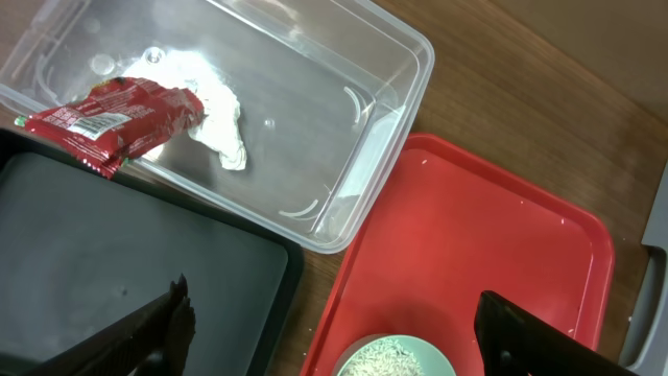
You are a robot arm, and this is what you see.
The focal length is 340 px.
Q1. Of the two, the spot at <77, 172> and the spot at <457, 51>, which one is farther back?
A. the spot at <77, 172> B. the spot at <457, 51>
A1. B.

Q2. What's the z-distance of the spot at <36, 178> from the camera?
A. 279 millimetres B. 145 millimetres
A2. A.

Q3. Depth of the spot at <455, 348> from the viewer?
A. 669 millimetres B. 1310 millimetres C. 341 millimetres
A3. C.

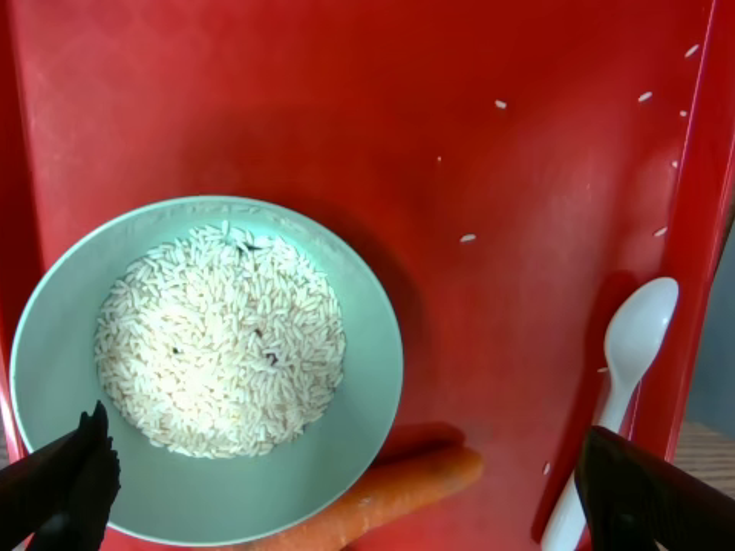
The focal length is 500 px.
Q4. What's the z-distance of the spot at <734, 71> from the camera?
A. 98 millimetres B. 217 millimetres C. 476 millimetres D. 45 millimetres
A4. B.

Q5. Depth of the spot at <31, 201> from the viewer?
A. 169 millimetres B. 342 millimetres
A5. A.

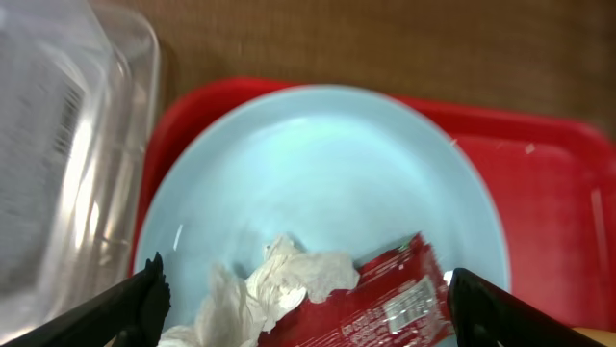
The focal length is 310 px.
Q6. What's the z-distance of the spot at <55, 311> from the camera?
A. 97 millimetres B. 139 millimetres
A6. B.

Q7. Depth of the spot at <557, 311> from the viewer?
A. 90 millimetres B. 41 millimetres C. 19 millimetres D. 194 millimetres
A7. D.

